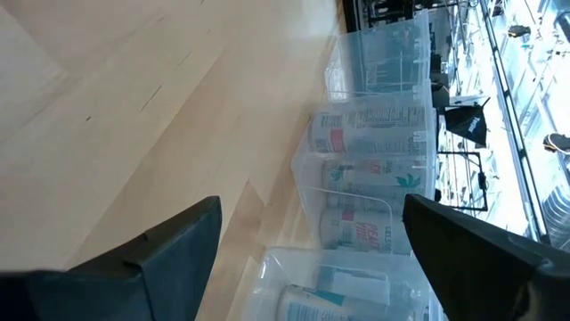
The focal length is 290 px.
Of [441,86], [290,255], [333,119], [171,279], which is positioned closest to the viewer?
[171,279]

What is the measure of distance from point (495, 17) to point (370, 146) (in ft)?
16.241

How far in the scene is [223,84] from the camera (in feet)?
0.678

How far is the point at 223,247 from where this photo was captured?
0.693 ft

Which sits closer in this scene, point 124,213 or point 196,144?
point 124,213

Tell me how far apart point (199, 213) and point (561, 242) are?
163.85 inches

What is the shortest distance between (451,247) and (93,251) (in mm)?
136

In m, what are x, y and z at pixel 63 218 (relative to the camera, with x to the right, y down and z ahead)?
(-0.085, 0.022, 0.112)

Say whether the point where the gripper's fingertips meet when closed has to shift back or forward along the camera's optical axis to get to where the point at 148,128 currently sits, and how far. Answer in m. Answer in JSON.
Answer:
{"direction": "forward", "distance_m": 0.039}

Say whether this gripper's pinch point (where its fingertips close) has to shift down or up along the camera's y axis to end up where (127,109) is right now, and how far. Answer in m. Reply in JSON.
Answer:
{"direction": "up", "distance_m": 0.043}

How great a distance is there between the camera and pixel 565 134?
3.069 meters

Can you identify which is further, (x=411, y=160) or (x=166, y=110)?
(x=411, y=160)

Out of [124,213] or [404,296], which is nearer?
[124,213]

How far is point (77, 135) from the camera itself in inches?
4.57

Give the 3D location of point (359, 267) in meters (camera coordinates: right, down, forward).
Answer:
(0.066, 0.090, 0.245)

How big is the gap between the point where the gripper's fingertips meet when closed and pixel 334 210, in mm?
297

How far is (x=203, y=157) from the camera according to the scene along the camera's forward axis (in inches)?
7.43

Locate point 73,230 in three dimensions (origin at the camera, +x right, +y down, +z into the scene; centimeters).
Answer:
(-8.4, 2.8, 11.6)

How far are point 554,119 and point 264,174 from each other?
425.9 cm

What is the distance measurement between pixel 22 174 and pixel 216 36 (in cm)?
14.2

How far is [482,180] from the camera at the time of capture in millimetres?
3341

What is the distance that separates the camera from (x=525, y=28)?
11.776ft

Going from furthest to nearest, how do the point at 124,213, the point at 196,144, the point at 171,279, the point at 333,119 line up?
the point at 333,119 > the point at 196,144 > the point at 124,213 > the point at 171,279

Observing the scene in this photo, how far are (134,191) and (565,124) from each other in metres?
4.322

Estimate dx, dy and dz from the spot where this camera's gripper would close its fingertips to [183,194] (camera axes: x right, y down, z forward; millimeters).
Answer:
(-69, 2, 63)

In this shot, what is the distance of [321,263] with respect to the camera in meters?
0.261

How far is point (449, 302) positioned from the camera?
83 millimetres
